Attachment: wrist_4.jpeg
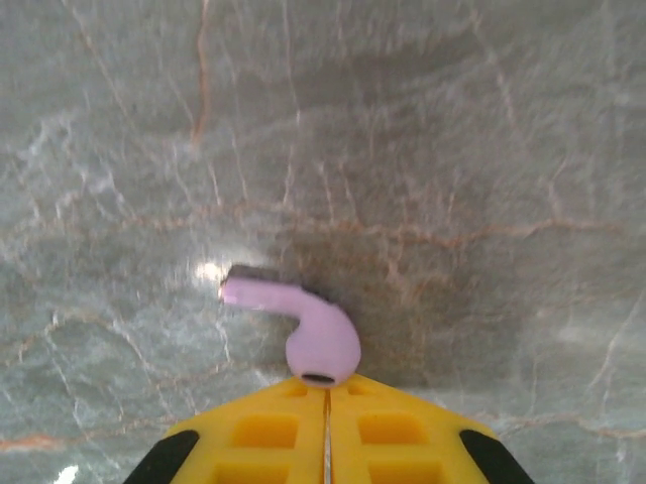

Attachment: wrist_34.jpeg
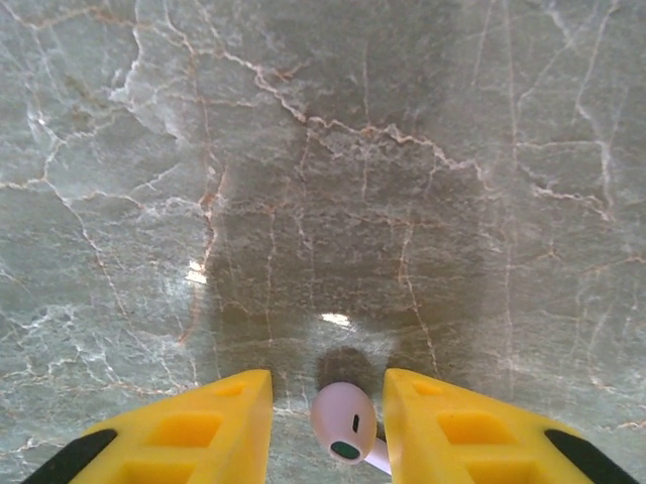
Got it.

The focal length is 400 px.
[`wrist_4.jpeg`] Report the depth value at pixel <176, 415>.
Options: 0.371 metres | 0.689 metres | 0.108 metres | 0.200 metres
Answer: 0.108 metres
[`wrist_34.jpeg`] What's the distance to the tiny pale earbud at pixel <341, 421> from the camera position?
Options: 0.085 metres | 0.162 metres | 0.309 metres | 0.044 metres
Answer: 0.085 metres
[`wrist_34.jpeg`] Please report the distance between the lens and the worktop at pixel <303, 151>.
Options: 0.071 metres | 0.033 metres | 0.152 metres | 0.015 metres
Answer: 0.071 metres
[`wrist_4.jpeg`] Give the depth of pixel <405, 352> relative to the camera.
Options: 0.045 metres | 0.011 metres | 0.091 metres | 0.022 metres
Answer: 0.091 metres
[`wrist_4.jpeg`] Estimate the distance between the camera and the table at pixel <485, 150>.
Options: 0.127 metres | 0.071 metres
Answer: 0.071 metres
